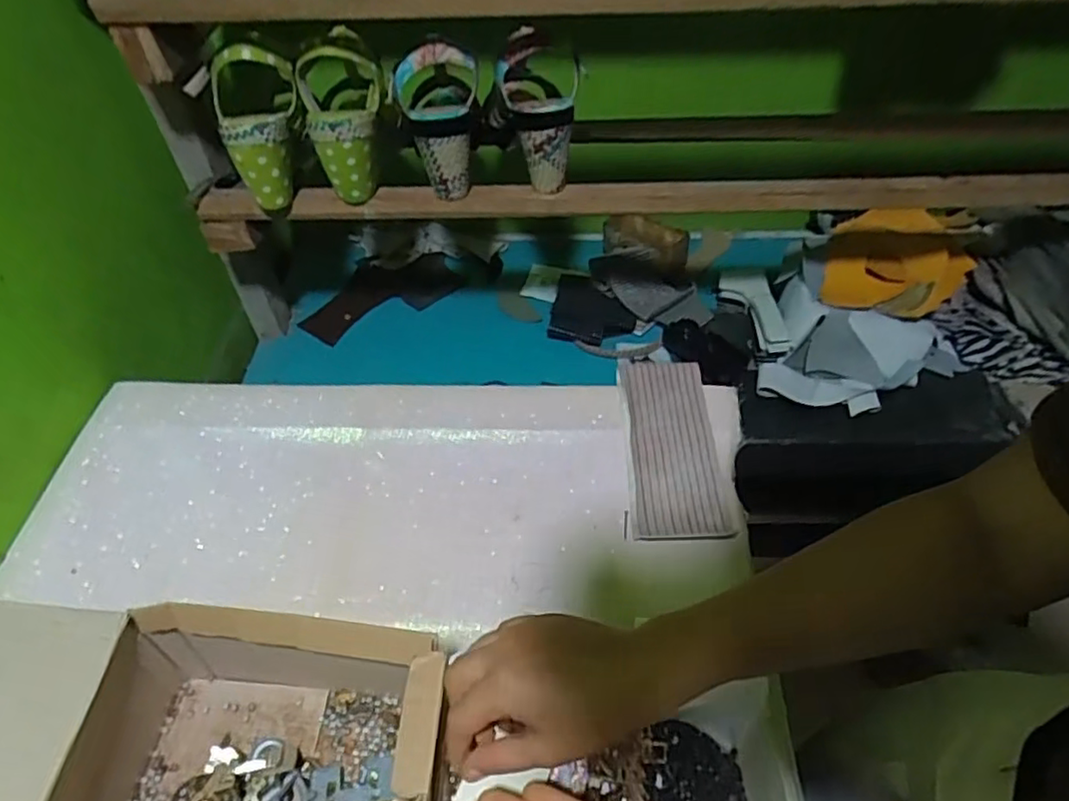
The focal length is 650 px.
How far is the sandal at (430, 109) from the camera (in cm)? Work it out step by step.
Opposite edges: (449, 41), (440, 199)
Actual span ≈ 15.9 cm
Span in the image = √((449 − 440)² + (199 − 41)²) = 158 px
Distance = focal length × actual span ÷ span in the image = 650 × 15.9 ÷ 158 = 65.4 cm
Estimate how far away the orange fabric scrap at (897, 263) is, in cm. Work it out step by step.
Opposite edges: (822, 263), (975, 263)
Actual span ≈ 19.5 cm
Span in the image = 975 − 822 = 153 px
Distance = focal length × actual span ÷ span in the image = 650 × 19.5 ÷ 153 = 82.8 cm
